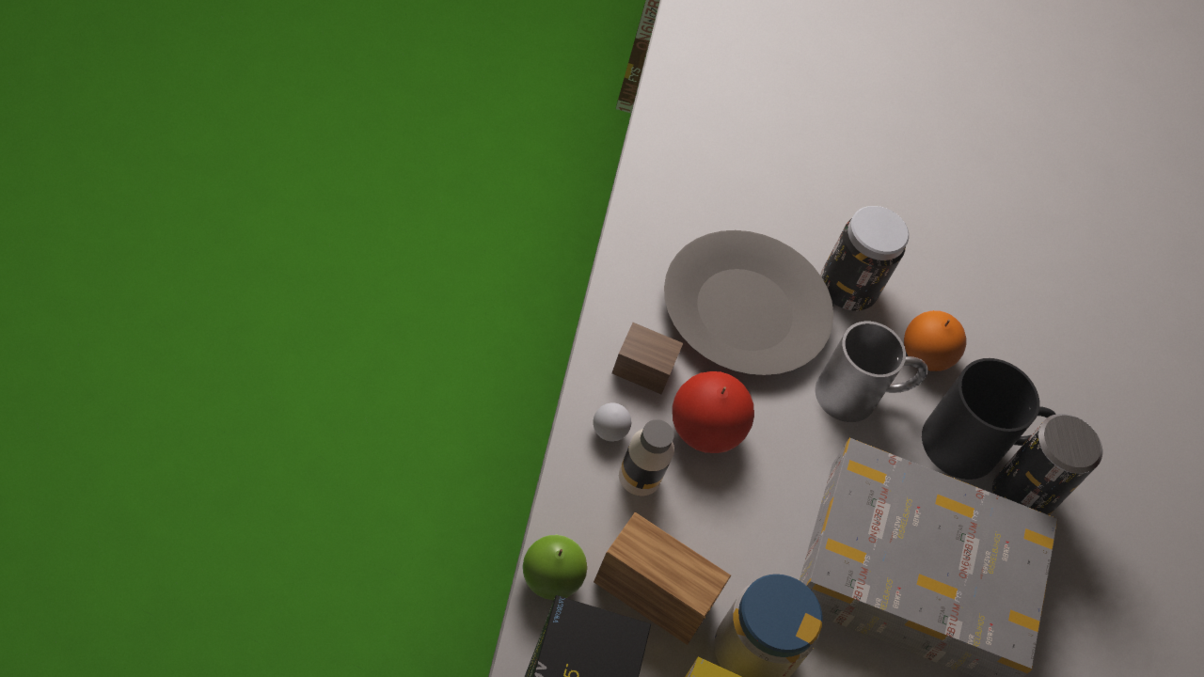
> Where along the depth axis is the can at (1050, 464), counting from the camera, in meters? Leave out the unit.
1.4
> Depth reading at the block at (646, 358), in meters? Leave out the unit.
1.5
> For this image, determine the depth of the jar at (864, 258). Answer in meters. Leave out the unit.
1.5
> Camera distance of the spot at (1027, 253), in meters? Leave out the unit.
1.7
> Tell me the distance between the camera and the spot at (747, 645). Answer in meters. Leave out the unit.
1.3
